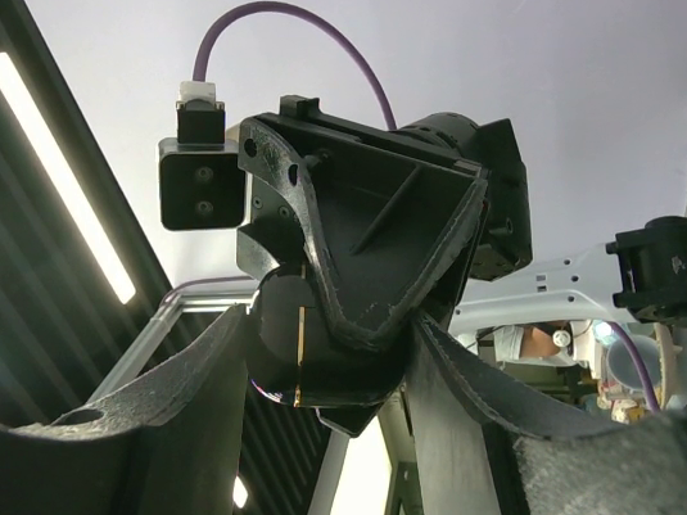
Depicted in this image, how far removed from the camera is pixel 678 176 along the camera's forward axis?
2.259 feet

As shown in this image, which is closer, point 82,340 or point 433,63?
point 433,63

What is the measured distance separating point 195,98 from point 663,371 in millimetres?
793

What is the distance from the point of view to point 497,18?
2.039 feet

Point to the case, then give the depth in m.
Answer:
[275, 346], 0.130 m

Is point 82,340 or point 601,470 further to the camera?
point 82,340

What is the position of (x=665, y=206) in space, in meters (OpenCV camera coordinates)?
(0.462, -0.074, 0.718)

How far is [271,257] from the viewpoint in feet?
0.683

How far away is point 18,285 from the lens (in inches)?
78.83

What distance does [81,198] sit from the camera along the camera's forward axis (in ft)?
7.222

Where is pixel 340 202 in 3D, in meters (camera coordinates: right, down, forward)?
(-0.001, -0.019, 0.175)

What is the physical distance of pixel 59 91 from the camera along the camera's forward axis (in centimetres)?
221.3

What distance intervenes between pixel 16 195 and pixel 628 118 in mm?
2185

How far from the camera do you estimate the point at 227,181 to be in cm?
24.7

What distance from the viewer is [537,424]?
65 millimetres

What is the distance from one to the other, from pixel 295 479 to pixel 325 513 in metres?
0.339

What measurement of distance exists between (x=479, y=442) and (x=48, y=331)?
2.414m

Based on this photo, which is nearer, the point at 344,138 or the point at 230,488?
the point at 230,488
